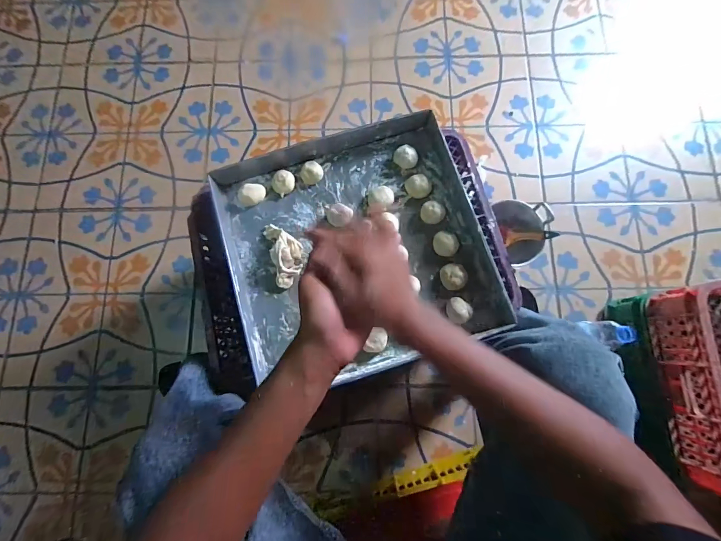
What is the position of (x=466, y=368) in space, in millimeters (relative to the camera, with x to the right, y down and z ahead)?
(112, 103, 357)

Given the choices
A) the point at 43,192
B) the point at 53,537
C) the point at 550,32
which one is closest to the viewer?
the point at 53,537

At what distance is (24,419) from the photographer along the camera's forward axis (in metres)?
0.866

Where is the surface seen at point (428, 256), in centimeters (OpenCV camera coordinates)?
(13.3, -2.8, 65.9)

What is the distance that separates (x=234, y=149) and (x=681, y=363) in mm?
1223

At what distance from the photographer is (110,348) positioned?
92.7cm

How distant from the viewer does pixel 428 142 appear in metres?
0.690

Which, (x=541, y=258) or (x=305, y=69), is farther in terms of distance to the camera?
(x=305, y=69)

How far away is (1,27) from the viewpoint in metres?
1.092

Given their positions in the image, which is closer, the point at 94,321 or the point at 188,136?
the point at 94,321

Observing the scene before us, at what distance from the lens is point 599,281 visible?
36.54 inches

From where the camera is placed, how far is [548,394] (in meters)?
0.346

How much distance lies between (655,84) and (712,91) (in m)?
0.198

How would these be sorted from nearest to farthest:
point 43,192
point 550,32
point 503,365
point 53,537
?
1. point 503,365
2. point 53,537
3. point 43,192
4. point 550,32

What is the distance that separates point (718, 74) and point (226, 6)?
1634 millimetres

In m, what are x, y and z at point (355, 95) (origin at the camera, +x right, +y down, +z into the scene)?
(-0.017, -0.539, 1.040)

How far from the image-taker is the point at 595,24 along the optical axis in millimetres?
1112

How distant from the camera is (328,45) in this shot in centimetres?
107.4

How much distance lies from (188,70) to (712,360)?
151.8 centimetres

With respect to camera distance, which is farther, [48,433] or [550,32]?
[550,32]

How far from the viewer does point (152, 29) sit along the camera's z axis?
3.606ft

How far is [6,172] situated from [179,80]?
1.848 feet

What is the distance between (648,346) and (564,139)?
0.633 meters
